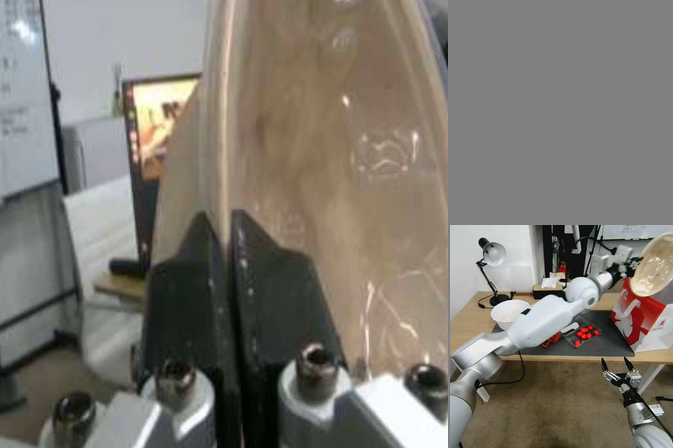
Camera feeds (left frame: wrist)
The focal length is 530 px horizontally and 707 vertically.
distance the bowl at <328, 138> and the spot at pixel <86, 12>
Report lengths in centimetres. Best guess: 275.3 cm.
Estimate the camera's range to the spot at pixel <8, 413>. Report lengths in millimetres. Roughly 2311 mm from the viewpoint.
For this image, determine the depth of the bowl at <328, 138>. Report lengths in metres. Its depth is about 0.218 m.
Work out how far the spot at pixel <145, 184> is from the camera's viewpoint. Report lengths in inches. It's roughly 52.2 in from the lens.
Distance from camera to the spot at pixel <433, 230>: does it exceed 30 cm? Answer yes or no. No.
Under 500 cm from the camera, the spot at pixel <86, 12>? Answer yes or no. Yes.
